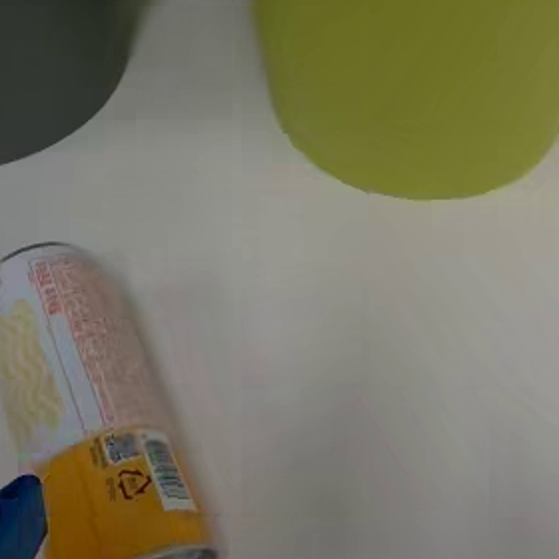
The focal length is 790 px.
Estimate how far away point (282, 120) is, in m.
0.397
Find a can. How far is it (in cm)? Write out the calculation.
Position in the image: (76, 384)
Opposite edges: (19, 448), (164, 403)
Size in the image = √((164 − 19)² + (448 − 403)²) = 152 px
True size ≈ 5.0 cm
Distance from the camera = focal length × true size / size in the image = 790 × 5.0 / 152 = 26.0 cm
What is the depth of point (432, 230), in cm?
36.8
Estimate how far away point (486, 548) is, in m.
0.285
